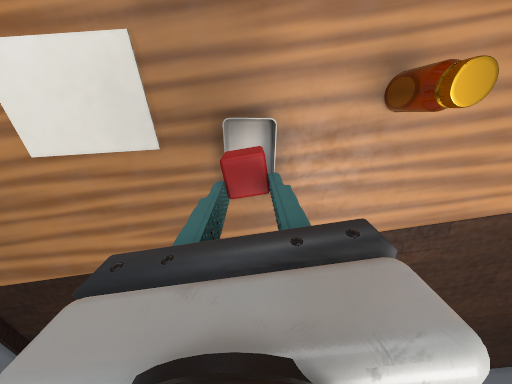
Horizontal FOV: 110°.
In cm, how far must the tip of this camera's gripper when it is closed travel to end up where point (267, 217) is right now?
19.5

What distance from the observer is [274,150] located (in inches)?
11.01

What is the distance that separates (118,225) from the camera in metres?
0.370

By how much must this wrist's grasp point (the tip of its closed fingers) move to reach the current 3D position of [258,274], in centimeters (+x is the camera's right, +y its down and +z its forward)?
(0.9, 3.1, -12.8)

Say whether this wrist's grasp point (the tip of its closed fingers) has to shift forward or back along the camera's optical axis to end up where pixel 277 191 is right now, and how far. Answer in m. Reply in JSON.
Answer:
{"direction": "back", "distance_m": 0.050}

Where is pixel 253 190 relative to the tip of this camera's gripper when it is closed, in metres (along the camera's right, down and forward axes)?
(0.006, 0.003, -0.005)

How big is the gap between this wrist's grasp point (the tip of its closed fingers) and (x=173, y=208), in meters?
0.234

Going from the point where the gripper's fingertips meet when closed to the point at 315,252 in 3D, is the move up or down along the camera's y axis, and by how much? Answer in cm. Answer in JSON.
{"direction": "down", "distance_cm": 2.5}

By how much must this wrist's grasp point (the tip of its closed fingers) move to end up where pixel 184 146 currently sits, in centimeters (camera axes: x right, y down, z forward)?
(-11.4, -7.3, 12.2)

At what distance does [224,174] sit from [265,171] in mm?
40

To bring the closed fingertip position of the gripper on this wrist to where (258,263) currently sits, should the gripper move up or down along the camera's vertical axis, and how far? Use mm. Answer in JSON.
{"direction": "down", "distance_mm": 29}

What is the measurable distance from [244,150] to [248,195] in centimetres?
4.7

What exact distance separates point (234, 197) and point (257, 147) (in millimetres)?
58

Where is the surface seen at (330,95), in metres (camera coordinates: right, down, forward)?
(0.116, -0.151, 0.281)

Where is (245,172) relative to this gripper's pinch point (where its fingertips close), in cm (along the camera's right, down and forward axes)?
(-0.2, -1.4, -1.3)

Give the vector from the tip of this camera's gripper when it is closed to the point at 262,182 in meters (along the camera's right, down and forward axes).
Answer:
(0.014, -0.005, -0.009)

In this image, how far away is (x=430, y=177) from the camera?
13.41 inches

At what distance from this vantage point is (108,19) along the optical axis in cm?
23.9

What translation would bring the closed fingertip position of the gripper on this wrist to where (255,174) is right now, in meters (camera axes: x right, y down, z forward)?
(0.008, -0.012, -0.012)

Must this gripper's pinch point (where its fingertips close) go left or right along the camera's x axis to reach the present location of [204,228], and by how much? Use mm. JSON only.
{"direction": "left", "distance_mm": 22}
